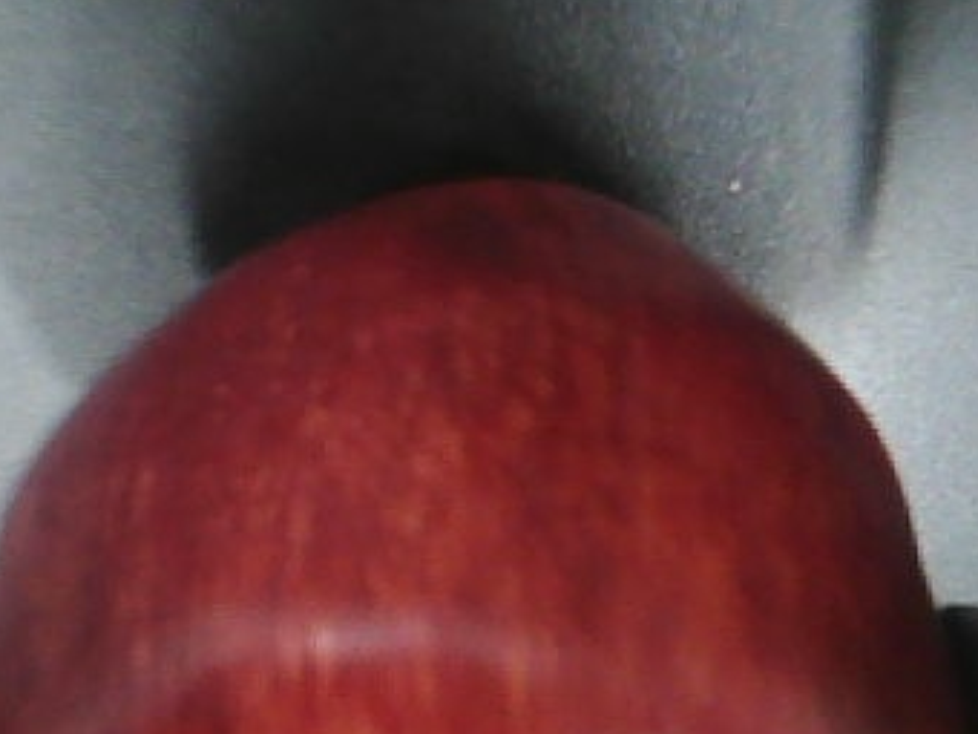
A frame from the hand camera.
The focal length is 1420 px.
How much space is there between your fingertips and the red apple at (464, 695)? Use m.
about 0.039 m
